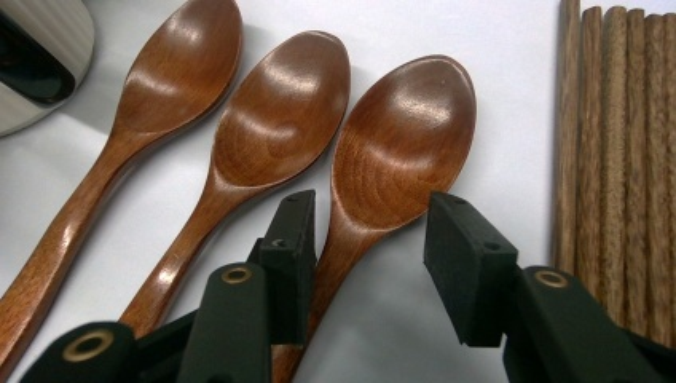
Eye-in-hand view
The real-world distance between the chopsticks @ [616, 160] and the spot at [531, 201] is approximately 3.3 centimeters.
The real-world distance between the spot at [160, 141] and the spot at [614, 176] is approximately 16.0 centimeters.
The real-world distance between the spot at [204, 144] and the spot at [166, 296] is approximately 5.8 centimeters.
